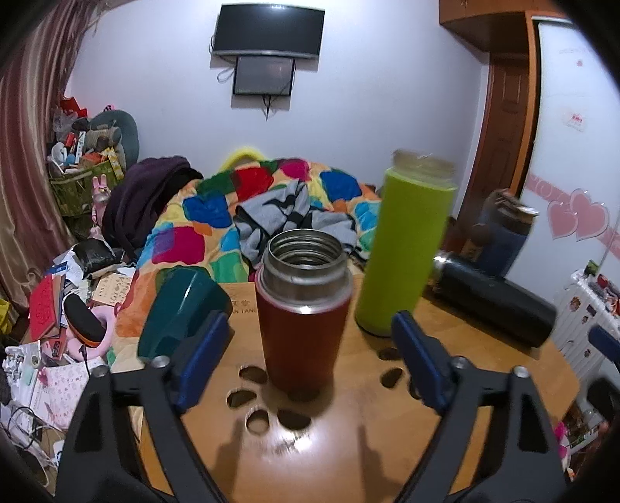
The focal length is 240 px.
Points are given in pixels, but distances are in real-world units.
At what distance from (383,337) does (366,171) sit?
73.80 inches

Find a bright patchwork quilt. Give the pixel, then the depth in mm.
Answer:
[217,217], 687 mm

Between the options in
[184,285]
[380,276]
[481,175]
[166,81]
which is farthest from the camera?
[481,175]

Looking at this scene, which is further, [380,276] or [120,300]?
[120,300]

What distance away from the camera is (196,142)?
147.7 cm

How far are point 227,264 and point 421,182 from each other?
46.9 cm

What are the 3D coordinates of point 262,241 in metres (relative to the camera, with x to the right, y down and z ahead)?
(-0.121, -0.024, 0.601)

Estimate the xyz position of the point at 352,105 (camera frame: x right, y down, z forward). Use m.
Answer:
(0.328, -1.116, 1.565)

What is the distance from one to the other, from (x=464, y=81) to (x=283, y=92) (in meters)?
1.806

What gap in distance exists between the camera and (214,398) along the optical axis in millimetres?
161

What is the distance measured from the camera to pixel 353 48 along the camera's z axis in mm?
1291

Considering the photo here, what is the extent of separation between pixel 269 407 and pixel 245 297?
0.462 feet

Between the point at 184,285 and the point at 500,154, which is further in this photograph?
the point at 500,154

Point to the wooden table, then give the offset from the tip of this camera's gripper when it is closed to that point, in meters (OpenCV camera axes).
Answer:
(349,437), offset (0.031, 0.110, 0.011)

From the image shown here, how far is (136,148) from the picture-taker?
48.26 inches

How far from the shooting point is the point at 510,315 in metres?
0.209

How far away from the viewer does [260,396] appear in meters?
0.170

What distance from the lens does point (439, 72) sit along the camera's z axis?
146.0 cm

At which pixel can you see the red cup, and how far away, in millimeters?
(304,310), 121 millimeters

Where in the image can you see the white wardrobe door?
(574, 116)

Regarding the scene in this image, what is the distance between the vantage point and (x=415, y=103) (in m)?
1.612
